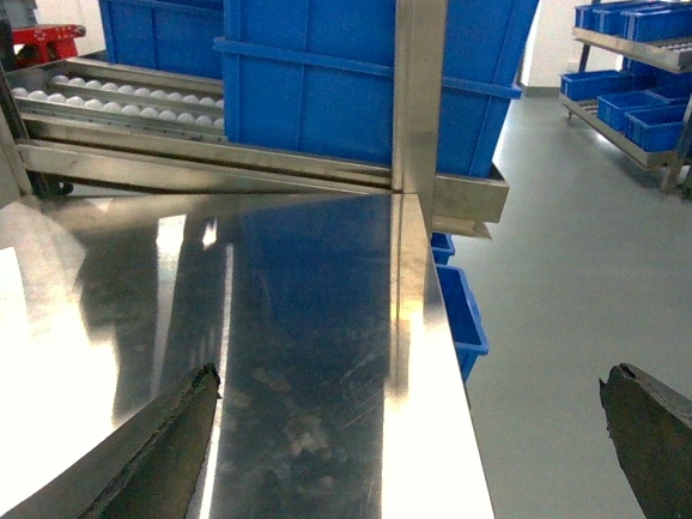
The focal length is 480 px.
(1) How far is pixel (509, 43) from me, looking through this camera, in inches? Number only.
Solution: 27.5
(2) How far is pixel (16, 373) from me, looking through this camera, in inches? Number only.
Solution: 15.8
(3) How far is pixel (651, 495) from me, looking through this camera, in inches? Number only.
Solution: 3.4
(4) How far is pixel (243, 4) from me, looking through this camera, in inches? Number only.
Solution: 28.1
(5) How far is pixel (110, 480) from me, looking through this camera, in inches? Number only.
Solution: 2.8
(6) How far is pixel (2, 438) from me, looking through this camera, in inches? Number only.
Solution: 13.5
